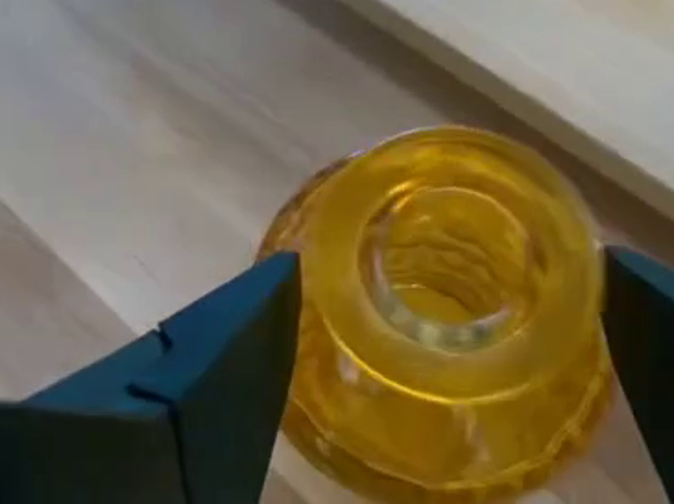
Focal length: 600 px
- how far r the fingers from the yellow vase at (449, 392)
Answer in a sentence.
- Distance from the claw tips to the yellow vase at (449, 392) is estimated at 0.027 m.
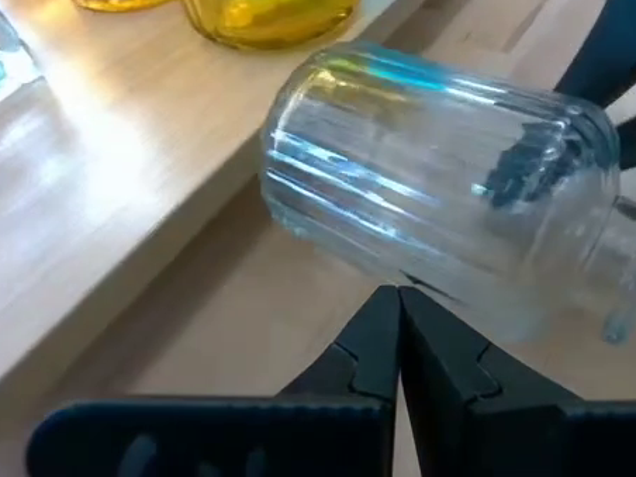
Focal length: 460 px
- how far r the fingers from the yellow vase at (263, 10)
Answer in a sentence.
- Distance from the claw tips to the yellow vase at (263, 10) is estimated at 0.102 m.
